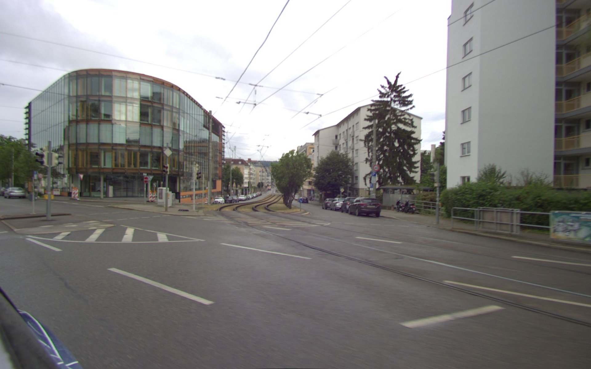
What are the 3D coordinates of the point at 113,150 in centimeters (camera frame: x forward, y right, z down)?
(4168, -2404, -438)

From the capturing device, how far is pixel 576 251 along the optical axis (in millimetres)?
9608

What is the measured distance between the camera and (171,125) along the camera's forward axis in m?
48.3

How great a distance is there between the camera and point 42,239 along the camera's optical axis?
29.1 feet

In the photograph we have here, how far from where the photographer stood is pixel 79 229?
1077 centimetres

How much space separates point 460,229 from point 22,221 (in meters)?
19.1

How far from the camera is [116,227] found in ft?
37.6

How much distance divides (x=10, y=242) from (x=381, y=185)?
35456 mm

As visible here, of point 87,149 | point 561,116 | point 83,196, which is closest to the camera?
point 561,116

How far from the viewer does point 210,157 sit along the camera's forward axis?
128 feet

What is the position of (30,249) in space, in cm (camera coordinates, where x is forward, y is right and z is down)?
(734, -622, 154)

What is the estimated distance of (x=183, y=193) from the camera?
167 ft

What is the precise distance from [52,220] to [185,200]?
130 feet

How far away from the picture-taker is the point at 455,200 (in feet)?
62.5

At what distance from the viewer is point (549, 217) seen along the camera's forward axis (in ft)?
40.2

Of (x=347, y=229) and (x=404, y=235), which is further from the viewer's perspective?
(x=347, y=229)

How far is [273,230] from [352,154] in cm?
5902

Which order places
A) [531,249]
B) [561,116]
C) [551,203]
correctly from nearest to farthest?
[531,249] → [551,203] → [561,116]

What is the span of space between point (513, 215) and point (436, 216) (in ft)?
29.1

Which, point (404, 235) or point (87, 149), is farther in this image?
point (87, 149)

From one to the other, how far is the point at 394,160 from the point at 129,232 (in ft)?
112

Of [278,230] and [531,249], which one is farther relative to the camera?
[278,230]

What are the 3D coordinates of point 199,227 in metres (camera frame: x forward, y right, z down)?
(11.91, -3.54, 1.65)
